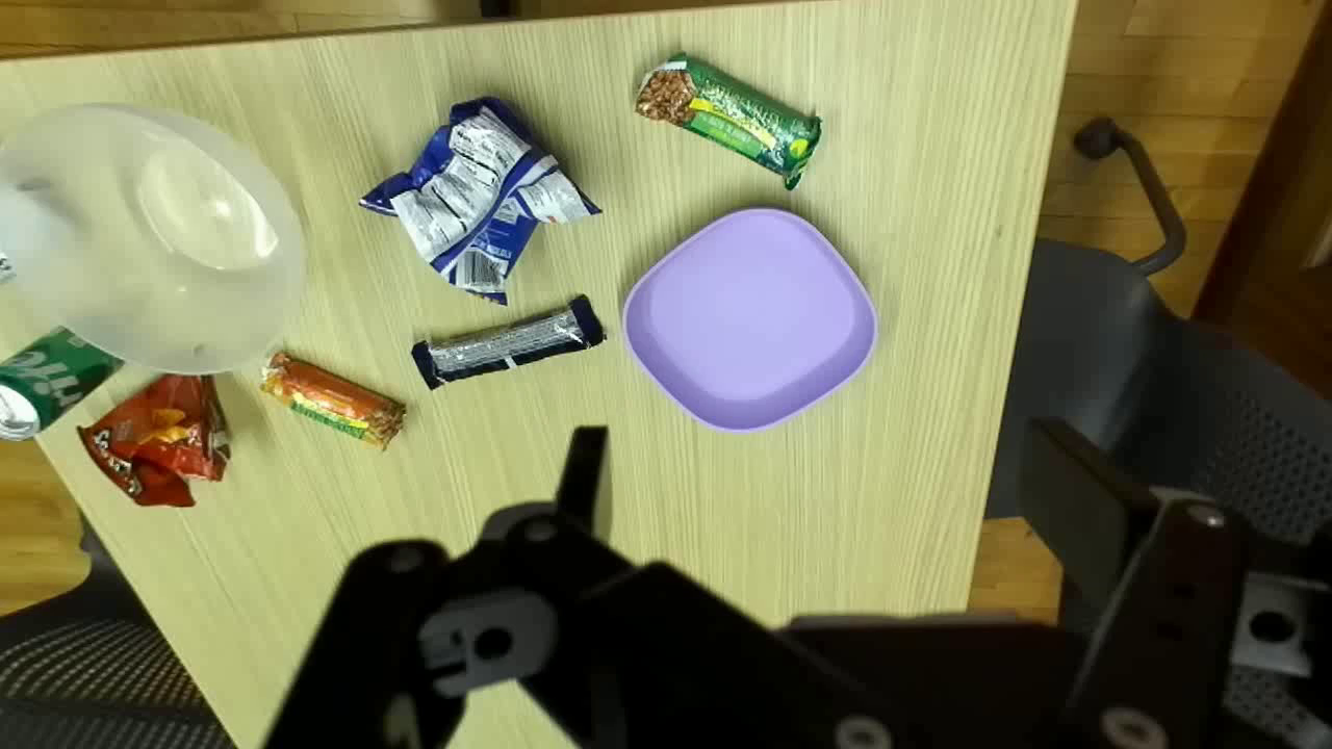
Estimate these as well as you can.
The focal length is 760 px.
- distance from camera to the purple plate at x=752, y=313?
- 63.7 cm
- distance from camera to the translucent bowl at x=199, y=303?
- 61.4 cm
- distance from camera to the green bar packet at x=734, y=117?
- 52.6 cm
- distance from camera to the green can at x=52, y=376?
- 59.7 cm
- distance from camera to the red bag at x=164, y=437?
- 65.2 cm
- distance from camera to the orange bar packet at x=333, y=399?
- 66.8 cm
